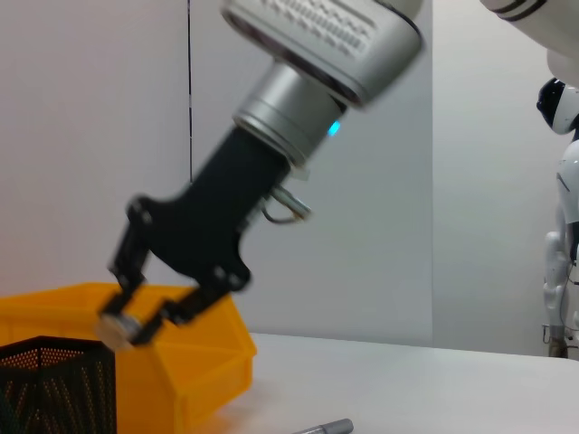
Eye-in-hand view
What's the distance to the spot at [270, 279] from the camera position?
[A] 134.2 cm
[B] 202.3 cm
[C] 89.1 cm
C
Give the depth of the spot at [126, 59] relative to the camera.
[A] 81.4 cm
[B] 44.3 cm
A
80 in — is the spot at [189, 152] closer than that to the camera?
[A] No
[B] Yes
B
